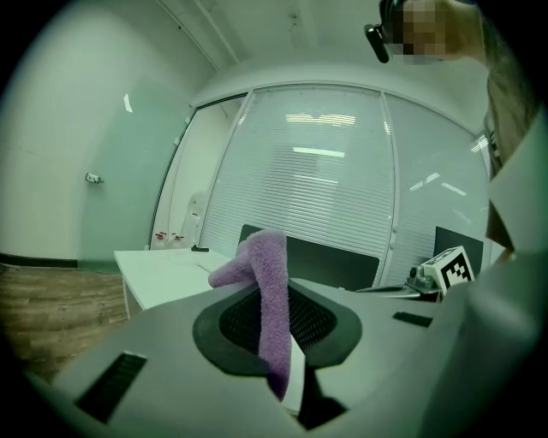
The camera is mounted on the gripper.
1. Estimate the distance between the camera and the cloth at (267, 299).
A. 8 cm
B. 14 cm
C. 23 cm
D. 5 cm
A
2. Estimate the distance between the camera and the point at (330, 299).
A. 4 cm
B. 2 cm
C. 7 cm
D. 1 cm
C
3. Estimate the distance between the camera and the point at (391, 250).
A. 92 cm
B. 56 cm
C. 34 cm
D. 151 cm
B
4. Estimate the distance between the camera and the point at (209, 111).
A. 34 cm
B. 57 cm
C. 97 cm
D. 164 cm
D
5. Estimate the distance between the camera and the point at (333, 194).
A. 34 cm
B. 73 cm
B
